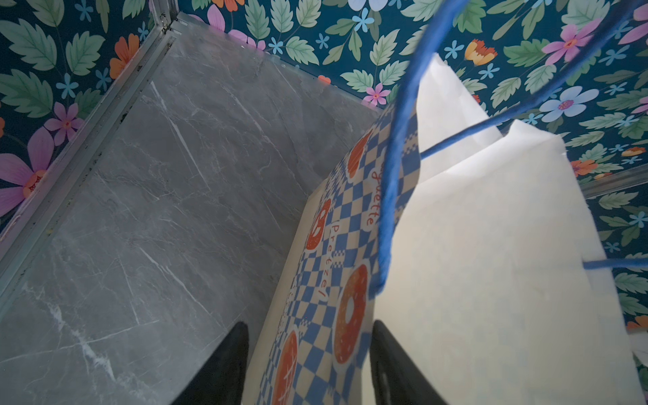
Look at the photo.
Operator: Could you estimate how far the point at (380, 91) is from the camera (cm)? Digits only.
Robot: 53
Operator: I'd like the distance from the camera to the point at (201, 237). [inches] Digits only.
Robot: 13
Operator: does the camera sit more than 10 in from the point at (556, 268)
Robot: nope
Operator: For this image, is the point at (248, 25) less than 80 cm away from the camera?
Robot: yep
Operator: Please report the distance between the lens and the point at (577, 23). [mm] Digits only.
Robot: 374
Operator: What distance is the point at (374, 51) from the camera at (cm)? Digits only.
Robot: 47
